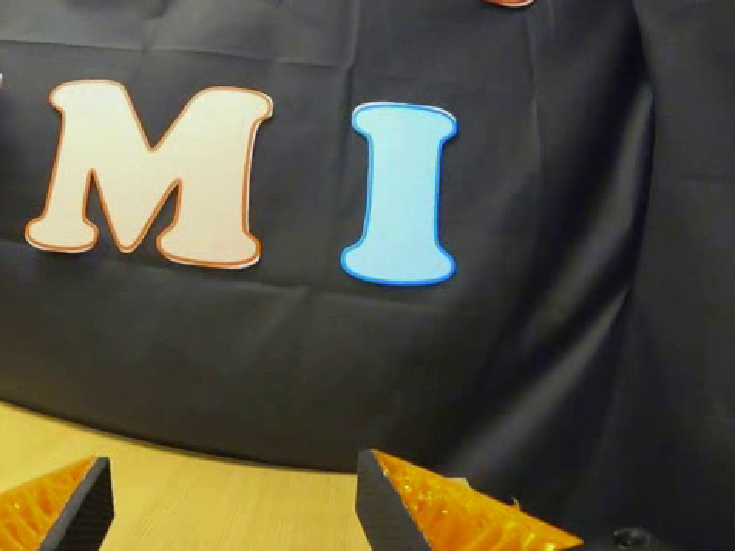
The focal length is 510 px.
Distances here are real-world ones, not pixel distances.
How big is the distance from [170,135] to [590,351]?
0.831 meters

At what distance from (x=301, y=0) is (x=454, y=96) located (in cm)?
32.5

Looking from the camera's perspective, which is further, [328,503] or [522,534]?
[328,503]

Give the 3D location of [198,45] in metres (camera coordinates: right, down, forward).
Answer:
(-0.261, -0.433, 0.705)

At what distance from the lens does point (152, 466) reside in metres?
0.631

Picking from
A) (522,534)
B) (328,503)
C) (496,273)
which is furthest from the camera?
(496,273)

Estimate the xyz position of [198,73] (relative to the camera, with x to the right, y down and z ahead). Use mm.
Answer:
(-258, -370, 702)

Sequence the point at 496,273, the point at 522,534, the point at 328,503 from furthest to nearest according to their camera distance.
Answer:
the point at 496,273 → the point at 328,503 → the point at 522,534

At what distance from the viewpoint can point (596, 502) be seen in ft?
2.606

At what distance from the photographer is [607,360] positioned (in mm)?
847

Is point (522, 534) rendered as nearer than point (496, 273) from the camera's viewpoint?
Yes

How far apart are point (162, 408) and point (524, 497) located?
68.2cm

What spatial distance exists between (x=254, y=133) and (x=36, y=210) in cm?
37.3

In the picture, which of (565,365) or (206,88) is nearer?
(206,88)

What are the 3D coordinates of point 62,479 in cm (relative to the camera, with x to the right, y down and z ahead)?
(-8.7, 7.4, 11.8)

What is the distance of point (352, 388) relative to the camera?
744 mm

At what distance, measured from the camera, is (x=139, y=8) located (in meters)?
0.688

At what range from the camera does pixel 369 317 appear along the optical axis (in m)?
0.742

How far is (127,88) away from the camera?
2.210ft

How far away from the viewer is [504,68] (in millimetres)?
793

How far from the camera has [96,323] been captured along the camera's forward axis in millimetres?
670

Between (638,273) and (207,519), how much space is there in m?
0.826

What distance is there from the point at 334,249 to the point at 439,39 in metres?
0.459
